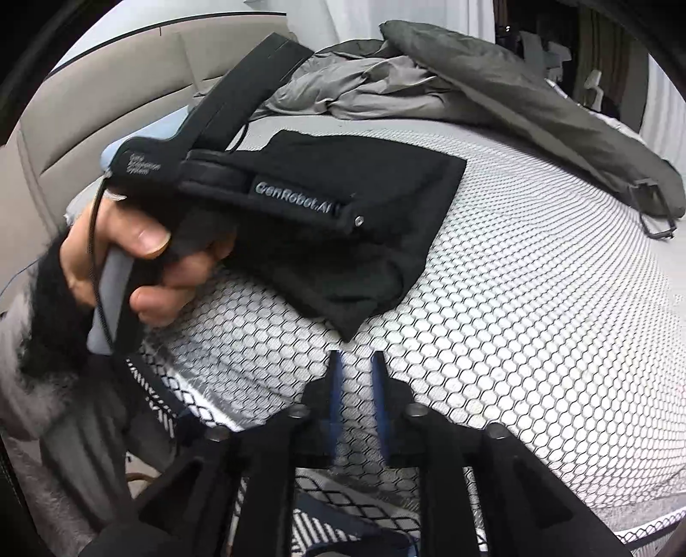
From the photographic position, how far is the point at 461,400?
12.8 cm

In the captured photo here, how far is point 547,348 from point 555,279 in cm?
8.4

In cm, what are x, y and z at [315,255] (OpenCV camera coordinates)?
(-2.4, -2.1, 17.8)

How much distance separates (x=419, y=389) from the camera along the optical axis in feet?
0.445

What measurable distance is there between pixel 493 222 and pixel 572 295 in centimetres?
11.9

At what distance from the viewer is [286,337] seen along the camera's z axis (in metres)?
0.162

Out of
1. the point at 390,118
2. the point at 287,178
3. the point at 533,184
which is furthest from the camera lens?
the point at 390,118

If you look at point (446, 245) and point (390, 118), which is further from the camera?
point (390, 118)

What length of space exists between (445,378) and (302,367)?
0.084 metres

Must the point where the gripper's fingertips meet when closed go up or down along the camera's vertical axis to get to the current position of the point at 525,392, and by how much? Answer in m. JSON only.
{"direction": "down", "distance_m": 0.029}

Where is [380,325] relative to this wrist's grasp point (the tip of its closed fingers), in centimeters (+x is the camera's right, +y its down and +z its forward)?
(1.7, -1.2, 3.8)

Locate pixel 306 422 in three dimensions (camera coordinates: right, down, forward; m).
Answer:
(-0.014, 0.043, 0.075)

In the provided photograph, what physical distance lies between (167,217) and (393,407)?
135 mm

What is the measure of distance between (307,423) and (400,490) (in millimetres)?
71

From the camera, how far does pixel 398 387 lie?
0.099 metres

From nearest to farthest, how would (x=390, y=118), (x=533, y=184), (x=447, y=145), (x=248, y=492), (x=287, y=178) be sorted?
(x=248, y=492) → (x=287, y=178) → (x=533, y=184) → (x=447, y=145) → (x=390, y=118)

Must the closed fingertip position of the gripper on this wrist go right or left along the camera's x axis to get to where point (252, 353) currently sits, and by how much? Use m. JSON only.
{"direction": "left", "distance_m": 0.064}

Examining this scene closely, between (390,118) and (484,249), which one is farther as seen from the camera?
(390,118)

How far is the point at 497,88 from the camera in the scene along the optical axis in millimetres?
388

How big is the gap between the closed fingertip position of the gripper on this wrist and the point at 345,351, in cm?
2.6

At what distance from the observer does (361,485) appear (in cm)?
10.1

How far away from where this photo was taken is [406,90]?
1.889 ft

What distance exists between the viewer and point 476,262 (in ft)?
0.683

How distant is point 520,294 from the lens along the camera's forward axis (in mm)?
181

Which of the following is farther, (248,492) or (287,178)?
(287,178)

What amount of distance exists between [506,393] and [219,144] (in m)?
0.223

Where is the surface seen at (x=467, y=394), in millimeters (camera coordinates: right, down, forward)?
(67, 62, 130)
